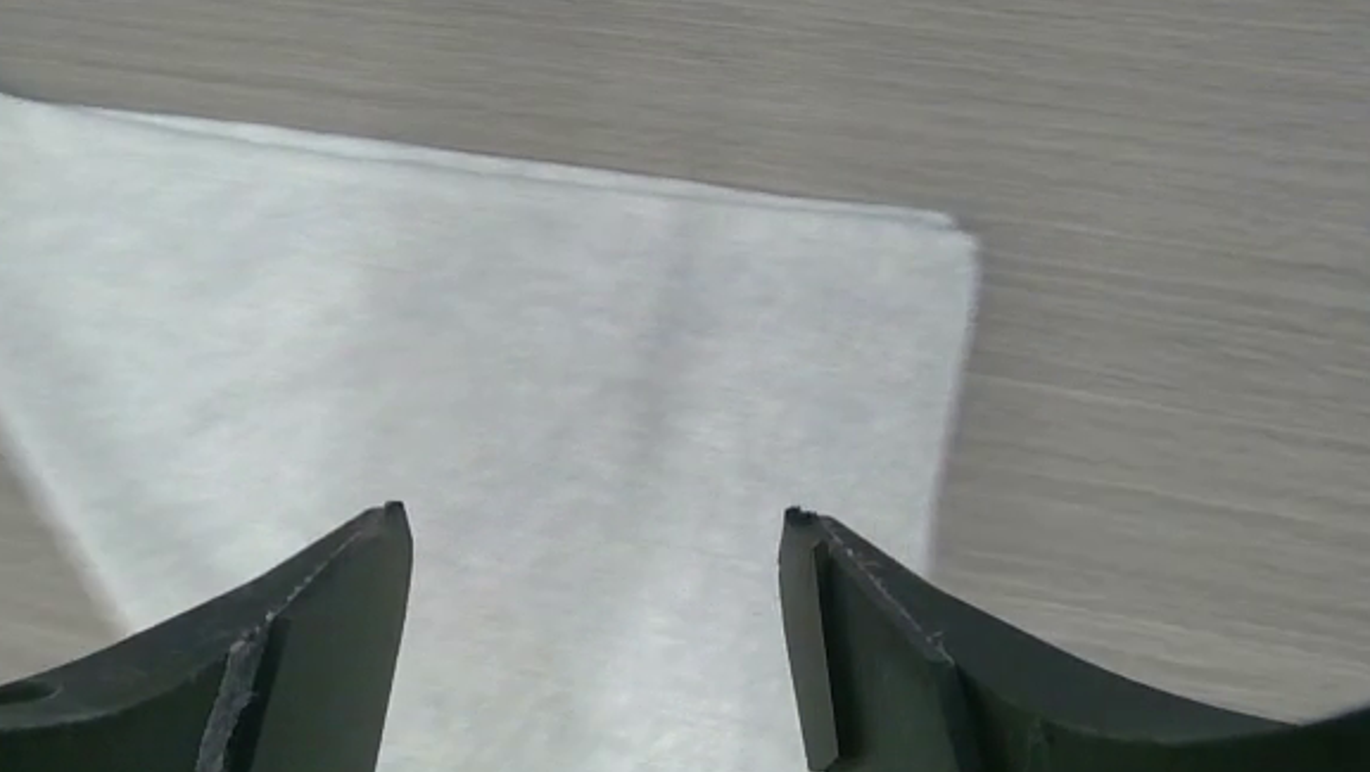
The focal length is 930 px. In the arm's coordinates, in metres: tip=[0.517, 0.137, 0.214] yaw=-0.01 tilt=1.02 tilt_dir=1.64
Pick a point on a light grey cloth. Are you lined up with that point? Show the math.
Light grey cloth: pixel (233, 336)
Where the gripper would land if it went straight down: (674, 546)
Error right in the image ~ -0.177 m
Error up in the image ~ 0.082 m
Image right, in the arm's axes = (cos(yaw), sin(yaw)) = (cos(-0.01), sin(-0.01)) = (1.000, -0.010)
Image up, in the arm's axes = (-sin(yaw), cos(yaw)) = (0.010, 1.000)
Move = error right * image right + error up * image up = -0.177 * (1.000, -0.010) + 0.082 * (0.010, 1.000) = (-0.176, 0.084) m
New position = tip + move = (0.517, 0.137) + (-0.176, 0.084) = (0.341, 0.221) m
Distance to move = sqrt((-0.176)**2 + 0.084**2) = 0.195 m
Lined up (within 0.02 m)? 0.195 >= 0.02, so no
